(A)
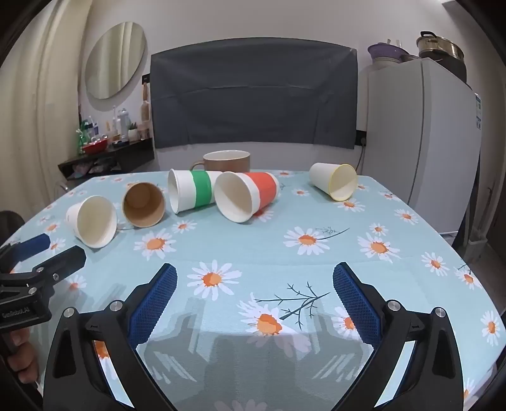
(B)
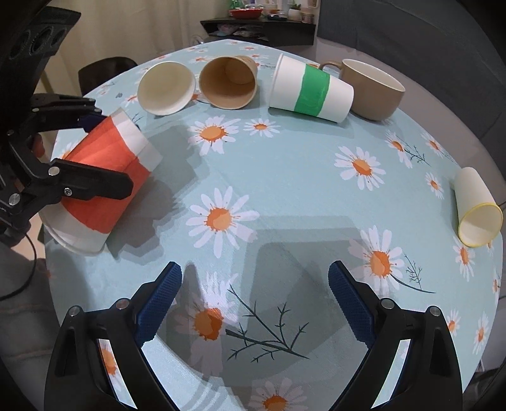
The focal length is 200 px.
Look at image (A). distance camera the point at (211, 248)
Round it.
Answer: 9 in.
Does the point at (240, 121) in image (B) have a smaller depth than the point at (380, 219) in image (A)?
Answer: Yes.
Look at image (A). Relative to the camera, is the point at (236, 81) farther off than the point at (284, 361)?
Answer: Yes.
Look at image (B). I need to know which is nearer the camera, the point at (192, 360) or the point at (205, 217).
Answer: The point at (192, 360).
